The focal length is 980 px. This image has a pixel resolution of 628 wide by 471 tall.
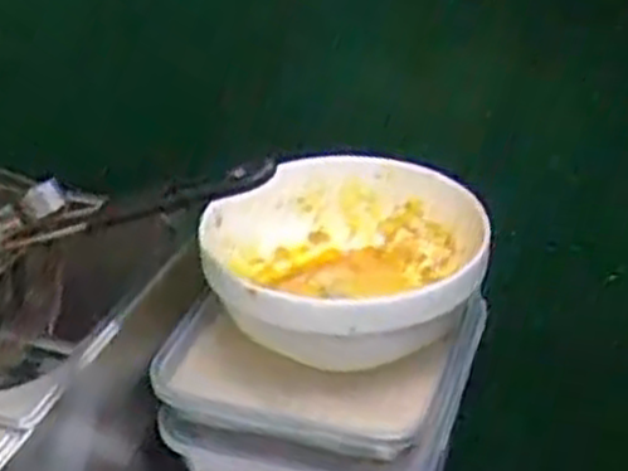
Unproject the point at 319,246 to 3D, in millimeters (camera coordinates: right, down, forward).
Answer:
(4, 9, 796)

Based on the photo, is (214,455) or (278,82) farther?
(278,82)

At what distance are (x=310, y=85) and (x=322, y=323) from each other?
270 millimetres

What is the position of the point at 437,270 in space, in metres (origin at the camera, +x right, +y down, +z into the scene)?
(0.095, 0.027, 0.757)

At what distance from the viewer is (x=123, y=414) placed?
0.731 metres

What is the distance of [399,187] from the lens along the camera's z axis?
0.784 meters

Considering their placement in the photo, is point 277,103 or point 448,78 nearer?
point 448,78

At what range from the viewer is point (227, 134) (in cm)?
88.9

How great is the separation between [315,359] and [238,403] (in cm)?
6.1

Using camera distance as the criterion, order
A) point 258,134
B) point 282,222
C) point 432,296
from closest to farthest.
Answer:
point 432,296, point 282,222, point 258,134

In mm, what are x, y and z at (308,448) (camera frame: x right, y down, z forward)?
(-3, 145, 673)

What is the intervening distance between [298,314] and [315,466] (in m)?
0.118

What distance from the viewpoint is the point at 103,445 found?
2.404ft

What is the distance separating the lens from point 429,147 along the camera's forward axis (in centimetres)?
80.4

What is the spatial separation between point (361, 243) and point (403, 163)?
76 millimetres

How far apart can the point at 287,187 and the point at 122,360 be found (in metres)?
0.190

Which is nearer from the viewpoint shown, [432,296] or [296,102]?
[432,296]

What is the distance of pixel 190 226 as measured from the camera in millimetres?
712

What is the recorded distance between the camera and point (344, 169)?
785 mm

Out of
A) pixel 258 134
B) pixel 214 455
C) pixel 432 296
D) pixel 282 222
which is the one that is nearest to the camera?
pixel 432 296

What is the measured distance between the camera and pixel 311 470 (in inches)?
26.68

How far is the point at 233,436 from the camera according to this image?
2.248ft

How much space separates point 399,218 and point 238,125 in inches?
7.20
